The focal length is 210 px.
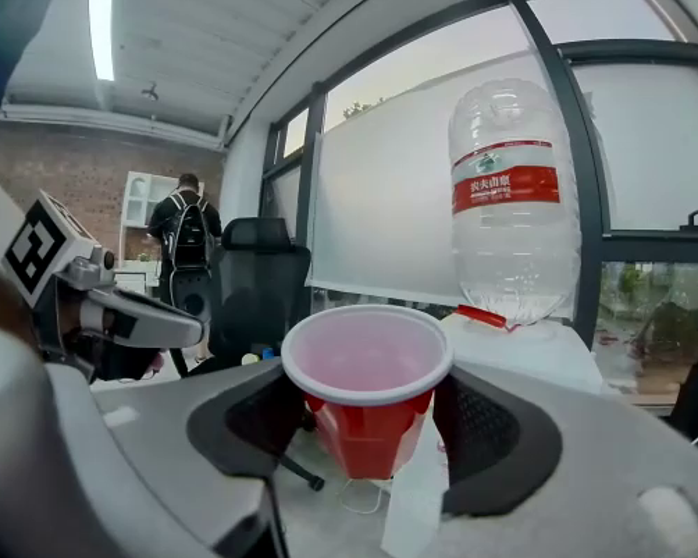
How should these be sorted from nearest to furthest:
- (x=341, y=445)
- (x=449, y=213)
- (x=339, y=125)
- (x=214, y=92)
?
1. (x=341, y=445)
2. (x=449, y=213)
3. (x=339, y=125)
4. (x=214, y=92)

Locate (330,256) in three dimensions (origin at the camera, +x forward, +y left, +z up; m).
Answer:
(1.466, 0.133, 0.155)

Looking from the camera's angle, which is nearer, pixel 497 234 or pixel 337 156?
pixel 497 234

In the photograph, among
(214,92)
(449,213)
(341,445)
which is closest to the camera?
(341,445)

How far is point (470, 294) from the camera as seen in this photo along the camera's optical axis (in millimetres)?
327

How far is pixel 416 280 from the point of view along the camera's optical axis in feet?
3.26

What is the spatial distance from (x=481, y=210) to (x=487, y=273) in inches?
3.90

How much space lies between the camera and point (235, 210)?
202.8 centimetres

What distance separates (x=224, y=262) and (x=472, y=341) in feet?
3.45

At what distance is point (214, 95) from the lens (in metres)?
1.71

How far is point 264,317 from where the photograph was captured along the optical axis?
38.34 inches

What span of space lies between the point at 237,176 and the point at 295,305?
1917 millimetres

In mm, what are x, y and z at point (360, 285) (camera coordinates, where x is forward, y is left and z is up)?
(1270, -71, -43)

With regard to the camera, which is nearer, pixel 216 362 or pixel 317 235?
pixel 216 362

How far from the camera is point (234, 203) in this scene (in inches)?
81.02

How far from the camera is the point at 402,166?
3.279 ft

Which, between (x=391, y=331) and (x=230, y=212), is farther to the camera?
(x=230, y=212)

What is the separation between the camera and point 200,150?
7.719ft

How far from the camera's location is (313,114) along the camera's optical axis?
1462mm

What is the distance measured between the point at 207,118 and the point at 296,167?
1.83 metres

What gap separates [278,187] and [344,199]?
108.8 centimetres

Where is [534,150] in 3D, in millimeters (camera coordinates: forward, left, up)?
(203, -264, 180)

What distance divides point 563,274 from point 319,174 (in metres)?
1.65
